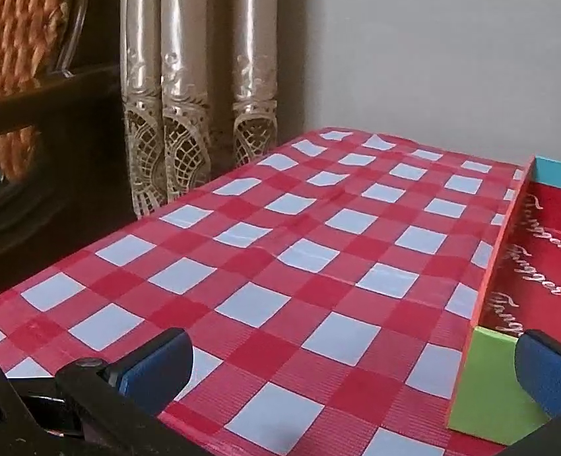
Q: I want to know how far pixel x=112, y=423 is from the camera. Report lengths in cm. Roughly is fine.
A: 8
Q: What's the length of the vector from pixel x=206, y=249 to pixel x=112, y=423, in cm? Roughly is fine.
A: 26
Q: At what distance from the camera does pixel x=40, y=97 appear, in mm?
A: 582
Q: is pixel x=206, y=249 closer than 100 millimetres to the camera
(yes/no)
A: No.
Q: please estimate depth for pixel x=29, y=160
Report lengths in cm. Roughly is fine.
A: 69
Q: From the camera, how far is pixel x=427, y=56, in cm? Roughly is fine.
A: 56
